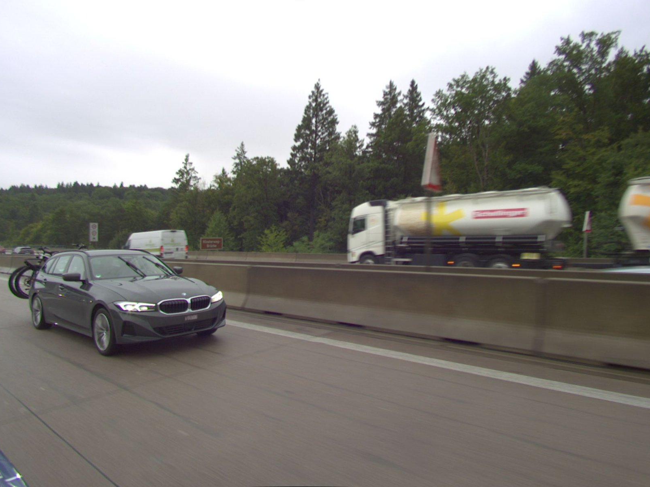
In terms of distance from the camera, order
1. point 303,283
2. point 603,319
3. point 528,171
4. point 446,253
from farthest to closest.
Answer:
point 528,171 → point 446,253 → point 303,283 → point 603,319

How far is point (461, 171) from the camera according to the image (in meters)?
53.3

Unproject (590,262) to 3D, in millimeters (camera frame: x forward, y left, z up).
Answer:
(14891, -9340, -663)

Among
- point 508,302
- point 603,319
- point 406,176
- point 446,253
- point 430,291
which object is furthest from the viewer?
point 406,176

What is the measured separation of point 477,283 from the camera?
6142 mm

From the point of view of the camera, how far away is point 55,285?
6893mm

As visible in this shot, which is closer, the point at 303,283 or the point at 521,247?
the point at 303,283

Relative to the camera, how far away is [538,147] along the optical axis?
55.3m

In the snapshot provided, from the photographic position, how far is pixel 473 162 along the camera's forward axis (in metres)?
51.8

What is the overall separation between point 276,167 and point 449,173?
92.0 ft

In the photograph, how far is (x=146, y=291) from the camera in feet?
25.6

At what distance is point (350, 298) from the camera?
753cm

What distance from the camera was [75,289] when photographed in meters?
6.84

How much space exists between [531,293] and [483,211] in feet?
39.6

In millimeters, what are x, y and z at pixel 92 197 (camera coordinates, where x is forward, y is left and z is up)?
(62586, 37029, 7120)

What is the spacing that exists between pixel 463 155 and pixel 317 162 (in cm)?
2362

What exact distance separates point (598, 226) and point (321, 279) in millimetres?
11907

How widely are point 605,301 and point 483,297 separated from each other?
1.45m

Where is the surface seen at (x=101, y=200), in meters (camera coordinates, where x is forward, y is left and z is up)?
(63.17, 35.95, 6.69)

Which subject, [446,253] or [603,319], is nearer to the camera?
[603,319]

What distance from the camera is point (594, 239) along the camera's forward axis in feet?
48.9

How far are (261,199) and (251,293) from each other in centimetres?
5673

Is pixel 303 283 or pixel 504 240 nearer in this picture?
pixel 303 283
